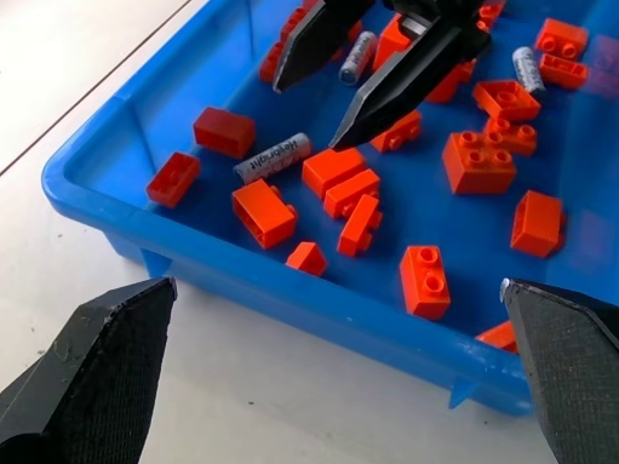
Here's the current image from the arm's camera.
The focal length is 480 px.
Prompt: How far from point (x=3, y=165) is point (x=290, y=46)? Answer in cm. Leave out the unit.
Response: 17.2

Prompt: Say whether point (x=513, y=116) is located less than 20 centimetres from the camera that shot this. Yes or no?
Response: no

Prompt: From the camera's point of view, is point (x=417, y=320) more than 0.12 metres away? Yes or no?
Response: yes

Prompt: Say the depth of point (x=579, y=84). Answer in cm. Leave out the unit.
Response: 32.6

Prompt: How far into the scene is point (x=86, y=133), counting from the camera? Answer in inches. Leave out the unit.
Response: 7.9

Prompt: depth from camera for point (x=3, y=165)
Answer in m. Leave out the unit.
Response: 0.265

